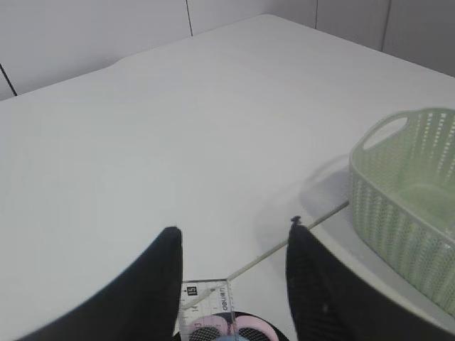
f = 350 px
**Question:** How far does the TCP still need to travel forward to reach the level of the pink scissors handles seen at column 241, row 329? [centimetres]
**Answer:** 4.2

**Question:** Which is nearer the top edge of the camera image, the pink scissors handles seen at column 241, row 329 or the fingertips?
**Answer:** the fingertips

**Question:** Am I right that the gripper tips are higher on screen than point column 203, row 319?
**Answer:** yes

